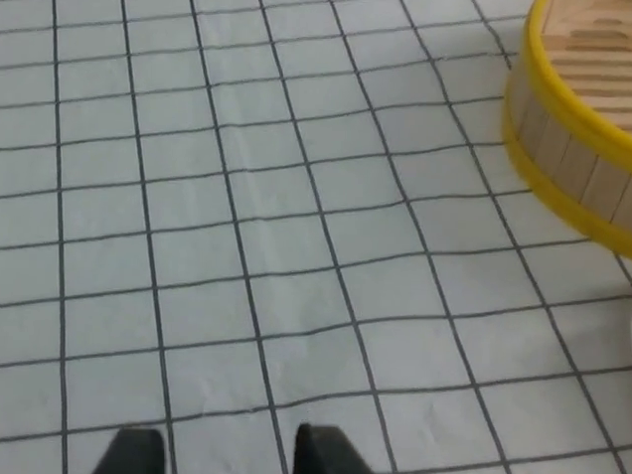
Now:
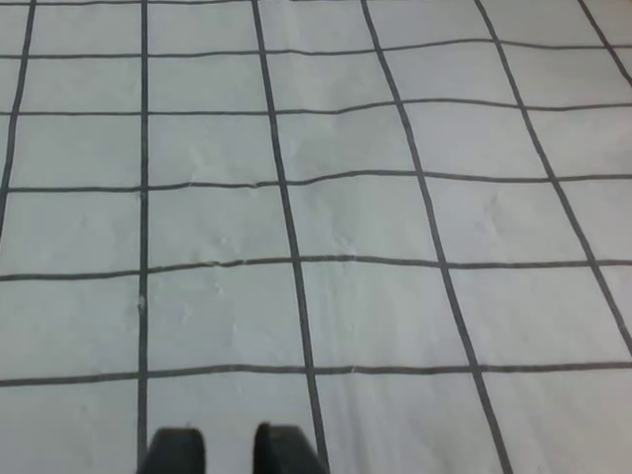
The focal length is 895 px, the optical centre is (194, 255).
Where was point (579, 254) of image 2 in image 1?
[495, 455]
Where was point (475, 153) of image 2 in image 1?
[416, 366]
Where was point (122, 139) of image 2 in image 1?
[148, 379]
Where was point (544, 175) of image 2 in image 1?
[467, 382]
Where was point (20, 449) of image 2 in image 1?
out of view
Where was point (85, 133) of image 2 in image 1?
[120, 375]
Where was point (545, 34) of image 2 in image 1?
[466, 239]
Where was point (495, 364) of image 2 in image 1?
out of view
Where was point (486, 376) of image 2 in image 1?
out of view
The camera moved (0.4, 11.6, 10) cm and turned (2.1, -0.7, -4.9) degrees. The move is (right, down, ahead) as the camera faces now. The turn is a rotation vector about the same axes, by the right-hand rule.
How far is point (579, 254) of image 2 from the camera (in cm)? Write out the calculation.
In image 1: (495, 455)
Lens distortion: small
With the camera's turn undone = (495, 455) rotated by (-2.1, 0.7, 4.9) degrees = (490, 517)
Shift in y = 517 - 254 = 263 px
Pixels from centre = 517 - 255 = 262 px
Depth = (focal length * move down - pixels from centre * move ahead) / shift = (895 * 11.6 - 262 * 10) / 263 = (10382 - 2620) / 263 = 7762 / 263 = 29.5 cm
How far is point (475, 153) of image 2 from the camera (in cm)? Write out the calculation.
In image 1: (416, 366)
Lens distortion: small
With the camera's turn undone = (416, 366) rotated by (-2.1, 0.7, 4.9) degrees = (417, 419)
Shift in y = 419 - 153 = 266 px
Pixels from centre = 419 - 255 = 164 px
Depth = (focal length * move down - pixels from centre * move ahead) / shift = (895 * 11.6 - 164 * 10) / 266 = (10382 - 1640) / 266 = 8742 / 266 = 32.9 cm
